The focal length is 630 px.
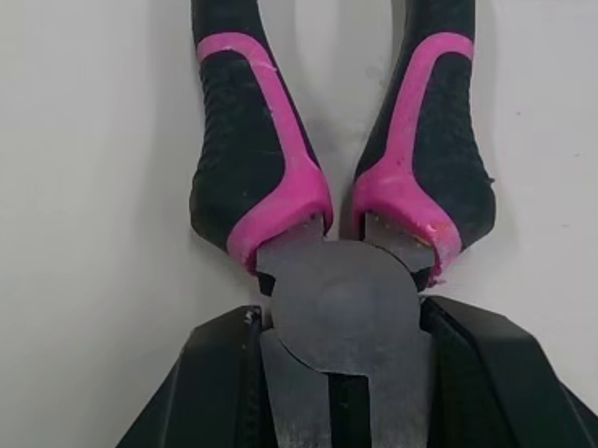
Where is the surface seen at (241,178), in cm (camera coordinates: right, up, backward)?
(-0.9, 0.7, -10.0)

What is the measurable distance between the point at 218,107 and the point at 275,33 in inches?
1.50

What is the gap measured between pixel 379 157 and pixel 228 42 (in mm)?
32

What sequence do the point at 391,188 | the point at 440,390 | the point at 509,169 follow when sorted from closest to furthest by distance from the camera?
the point at 440,390 → the point at 391,188 → the point at 509,169

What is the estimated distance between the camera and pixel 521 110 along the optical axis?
0.131 meters

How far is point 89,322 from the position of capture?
102mm

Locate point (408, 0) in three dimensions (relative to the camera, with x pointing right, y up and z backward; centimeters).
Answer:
(2.1, 4.2, -12.5)

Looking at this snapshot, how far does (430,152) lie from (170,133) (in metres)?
0.050

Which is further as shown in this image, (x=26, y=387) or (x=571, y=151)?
(x=571, y=151)

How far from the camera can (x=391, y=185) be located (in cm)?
10.1

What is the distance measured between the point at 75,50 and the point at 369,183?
0.232 feet

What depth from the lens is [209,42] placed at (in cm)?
11.4

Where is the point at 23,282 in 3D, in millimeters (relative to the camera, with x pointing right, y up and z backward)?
(-46, -10, -105)

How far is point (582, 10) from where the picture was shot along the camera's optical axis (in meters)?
0.145

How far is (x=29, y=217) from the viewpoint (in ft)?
0.364

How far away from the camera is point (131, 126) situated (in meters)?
0.123

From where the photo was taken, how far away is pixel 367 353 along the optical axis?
0.266 feet

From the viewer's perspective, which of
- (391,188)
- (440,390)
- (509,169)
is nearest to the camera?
(440,390)

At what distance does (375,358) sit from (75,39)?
0.311 ft

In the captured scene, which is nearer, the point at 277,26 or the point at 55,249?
the point at 55,249

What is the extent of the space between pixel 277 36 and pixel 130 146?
1.61 inches

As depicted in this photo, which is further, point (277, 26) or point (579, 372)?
point (277, 26)

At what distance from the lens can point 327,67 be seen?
0.135m
